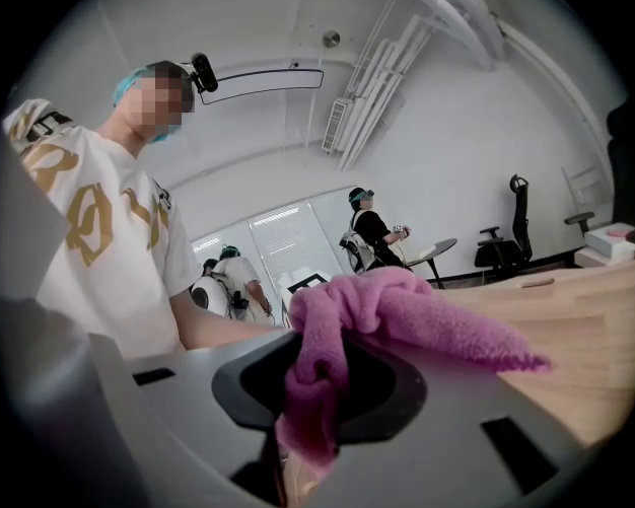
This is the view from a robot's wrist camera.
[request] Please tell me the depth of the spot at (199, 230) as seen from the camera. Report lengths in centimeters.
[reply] From where the picture was taken, the spot at (199, 230) is about 220.0 centimeters away.
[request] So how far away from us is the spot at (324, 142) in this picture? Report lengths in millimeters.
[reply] Looking through the camera, the spot at (324, 142) is about 2225 millimeters away.
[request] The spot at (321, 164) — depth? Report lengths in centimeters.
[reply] From the lens, the spot at (321, 164) is about 277.4 centimeters away.
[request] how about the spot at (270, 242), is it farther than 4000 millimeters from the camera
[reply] No
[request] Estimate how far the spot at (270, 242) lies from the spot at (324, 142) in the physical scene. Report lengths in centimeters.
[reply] Between the spot at (324, 142) and the spot at (270, 242), the distance is 190.3 centimeters.
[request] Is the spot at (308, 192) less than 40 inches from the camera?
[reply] No
